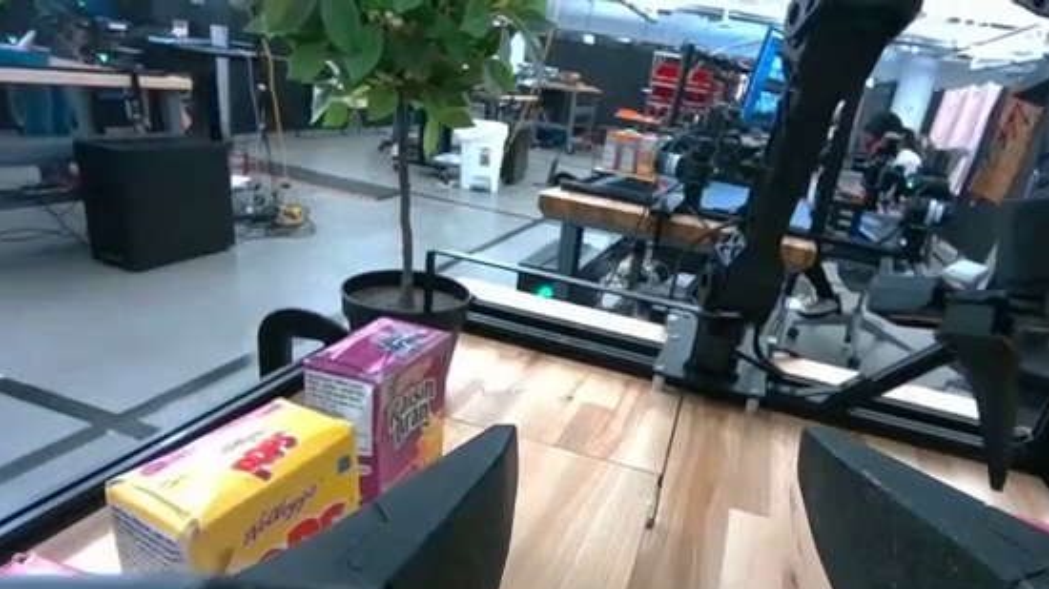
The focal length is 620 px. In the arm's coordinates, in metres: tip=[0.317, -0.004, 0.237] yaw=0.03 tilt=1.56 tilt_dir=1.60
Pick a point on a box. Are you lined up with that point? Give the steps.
Box: pixel (231, 498)
Where the gripper would land if lowered vertically: below the image
Gap right in the image ≈ -0.122 m
Gap up in the image ≈ 0.074 m
Image right, in the arm's axes = (cos(yaw), sin(yaw)) = (cos(0.03), sin(0.03)) = (1.000, 0.030)
Image up, in the arm's axes = (-sin(yaw), cos(yaw)) = (-0.030, 1.000)
Move = gap right * image right + gap up * image up = -0.122 * (1.000, 0.030) + 0.074 * (-0.030, 1.000) = (-0.124, 0.070) m
Target = tip + move = (0.317, -0.004) + (-0.124, 0.070) = (0.193, 0.066) m
Length of the move = sqrt((-0.124)^2 + 0.070^2) = 0.142 m
Lined up (within 0.02 m)? 0.142 >= 0.02, so no
